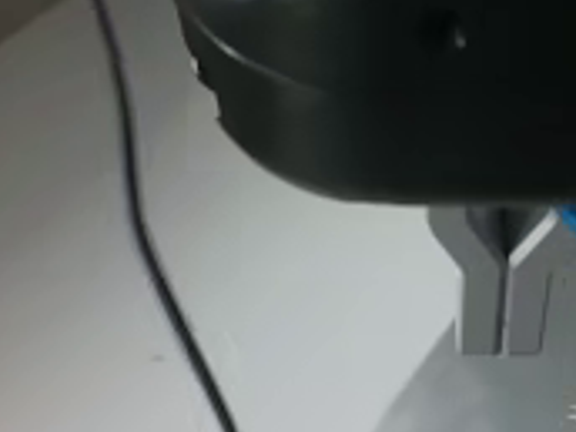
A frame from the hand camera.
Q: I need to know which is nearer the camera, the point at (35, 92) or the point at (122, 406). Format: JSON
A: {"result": "point at (122, 406)"}
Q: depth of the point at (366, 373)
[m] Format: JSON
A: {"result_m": 1.25}
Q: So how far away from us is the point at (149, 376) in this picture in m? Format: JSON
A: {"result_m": 1.41}
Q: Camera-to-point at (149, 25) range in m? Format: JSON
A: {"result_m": 2.41}
